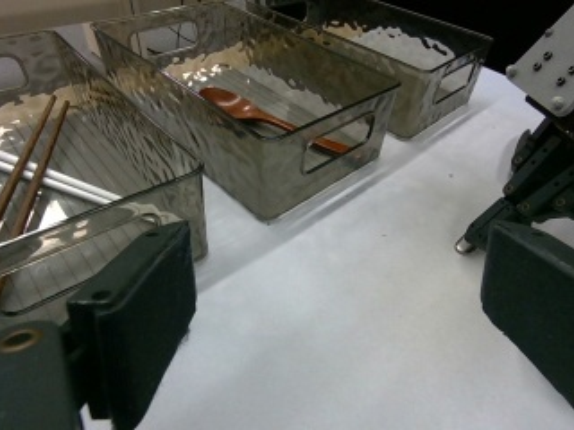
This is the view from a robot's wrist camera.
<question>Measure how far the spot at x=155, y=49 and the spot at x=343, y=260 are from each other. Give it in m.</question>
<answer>0.33 m</answer>
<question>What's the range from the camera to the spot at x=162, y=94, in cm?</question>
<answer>33 cm</answer>
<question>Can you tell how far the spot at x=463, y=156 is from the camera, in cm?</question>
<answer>39 cm</answer>
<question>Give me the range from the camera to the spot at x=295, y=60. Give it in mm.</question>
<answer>408 mm</answer>
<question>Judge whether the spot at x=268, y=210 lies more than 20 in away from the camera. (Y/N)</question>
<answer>N</answer>
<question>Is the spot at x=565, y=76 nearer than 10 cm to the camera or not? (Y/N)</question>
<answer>N</answer>
